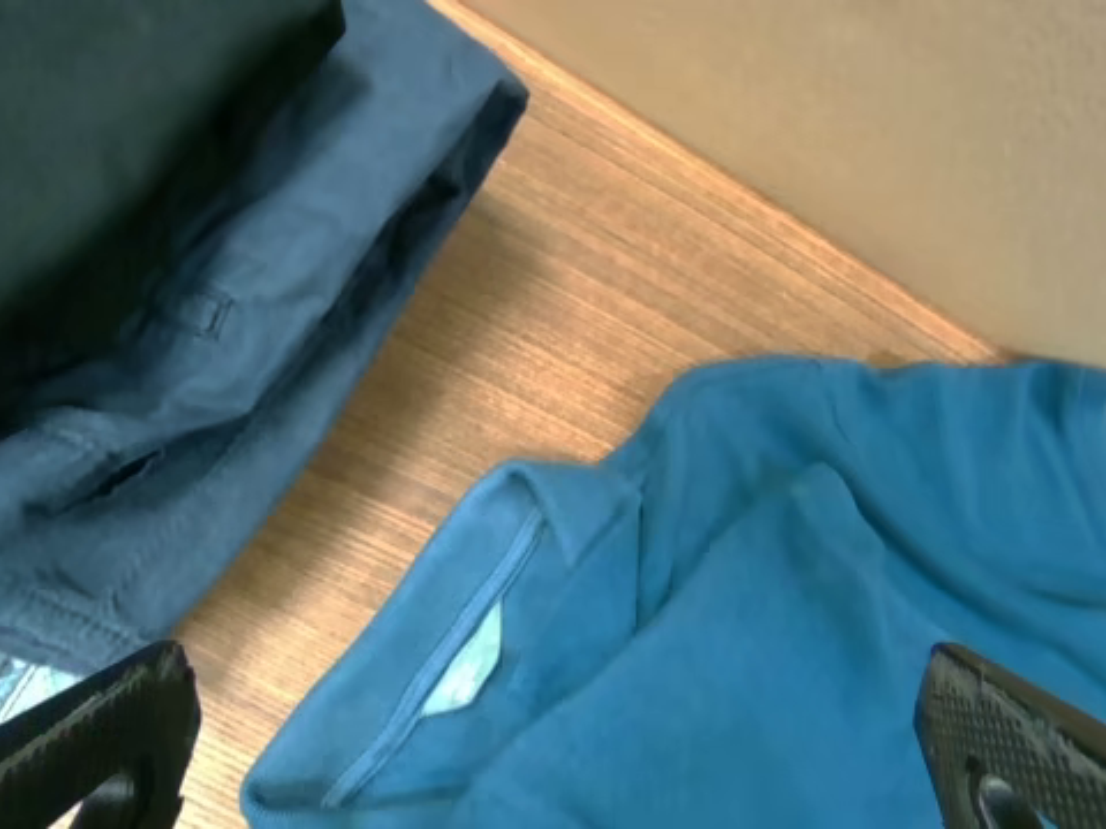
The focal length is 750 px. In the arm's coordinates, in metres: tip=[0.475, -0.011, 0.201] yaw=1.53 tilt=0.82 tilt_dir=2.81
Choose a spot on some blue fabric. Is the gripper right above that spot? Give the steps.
Blue fabric: pixel (58, 544)
Spot straight below the gripper: (398, 666)
Offset right in the image: about -0.100 m
Offset up in the image: about 0.031 m
Image right, in the arm's axes = (cos(yaw), sin(yaw)) = (cos(1.53), sin(1.53)) = (0.041, 0.999)
Image up, in the arm's axes = (-sin(yaw), cos(yaw)) = (-0.999, 0.041)
Move = offset right * image right + offset up * image up = -0.100 * (0.041, 0.999) + 0.031 * (-0.999, 0.041) = (-0.035, -0.099) m
Target = tip + move = (0.475, -0.011) + (-0.035, -0.099) = (0.440, -0.110) m
Length of the move = sqrt((-0.035)^2 + (-0.099)^2) = 0.105 m
Lined up (within 0.02 m)? 0.105 >= 0.02, so no
